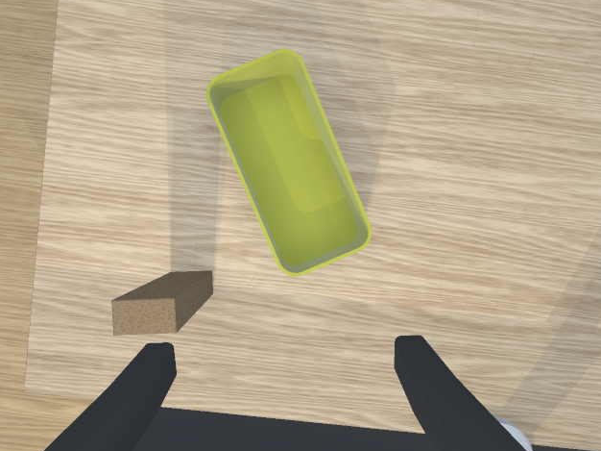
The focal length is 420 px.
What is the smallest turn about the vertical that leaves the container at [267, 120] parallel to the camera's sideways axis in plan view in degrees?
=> About 67°.
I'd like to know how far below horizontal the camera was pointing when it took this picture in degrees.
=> About 88°.
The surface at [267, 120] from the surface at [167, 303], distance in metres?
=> About 0.245 m.
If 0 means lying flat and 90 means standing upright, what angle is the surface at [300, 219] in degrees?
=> About 0°.
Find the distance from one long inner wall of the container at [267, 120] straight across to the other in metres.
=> About 0.094 m.
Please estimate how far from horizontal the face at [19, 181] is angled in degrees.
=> About 0°.
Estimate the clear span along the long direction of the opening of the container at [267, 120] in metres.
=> About 0.204 m.
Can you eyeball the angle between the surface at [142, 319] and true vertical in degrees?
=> About 90°.
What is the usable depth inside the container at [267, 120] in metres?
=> About 0.063 m.
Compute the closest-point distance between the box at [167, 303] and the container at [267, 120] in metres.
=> About 0.075 m.
